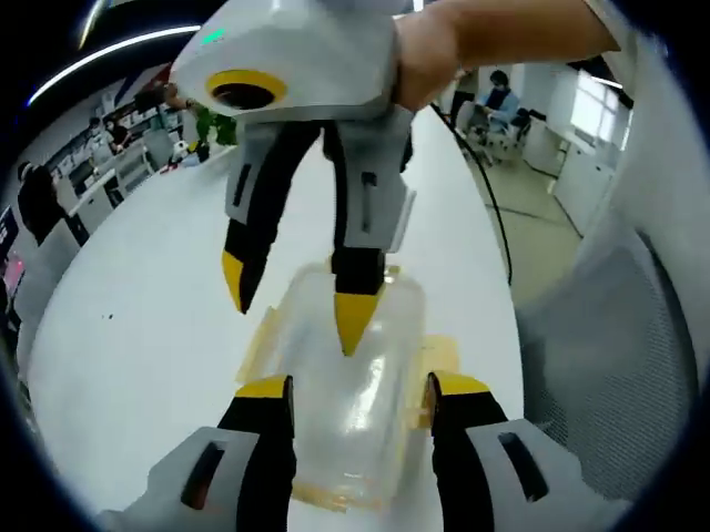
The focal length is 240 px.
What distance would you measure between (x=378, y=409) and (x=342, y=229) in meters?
0.162

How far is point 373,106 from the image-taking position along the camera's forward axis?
7.3cm

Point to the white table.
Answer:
(144, 320)

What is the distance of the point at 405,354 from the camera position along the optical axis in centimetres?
21.5

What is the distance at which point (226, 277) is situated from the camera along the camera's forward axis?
0.450ft

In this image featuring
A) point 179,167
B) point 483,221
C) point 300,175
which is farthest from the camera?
point 179,167

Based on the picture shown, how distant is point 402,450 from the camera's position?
0.153 meters

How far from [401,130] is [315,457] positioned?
0.769 ft

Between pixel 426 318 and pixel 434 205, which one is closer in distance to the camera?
pixel 426 318

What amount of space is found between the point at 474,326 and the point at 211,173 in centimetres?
70.9

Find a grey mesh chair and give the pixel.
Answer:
(622, 333)

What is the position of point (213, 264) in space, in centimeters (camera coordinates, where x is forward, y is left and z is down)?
(29.7, 21.6, -0.4)

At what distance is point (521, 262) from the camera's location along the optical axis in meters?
1.407

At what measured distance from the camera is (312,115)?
3.13 inches

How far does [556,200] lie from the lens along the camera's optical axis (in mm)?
2077

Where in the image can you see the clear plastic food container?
(366, 415)

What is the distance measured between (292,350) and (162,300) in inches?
8.89

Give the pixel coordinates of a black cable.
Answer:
(488, 188)

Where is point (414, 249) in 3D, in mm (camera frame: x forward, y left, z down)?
(311, -72, -23)

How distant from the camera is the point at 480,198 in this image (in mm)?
410

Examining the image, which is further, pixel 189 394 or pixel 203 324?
pixel 203 324
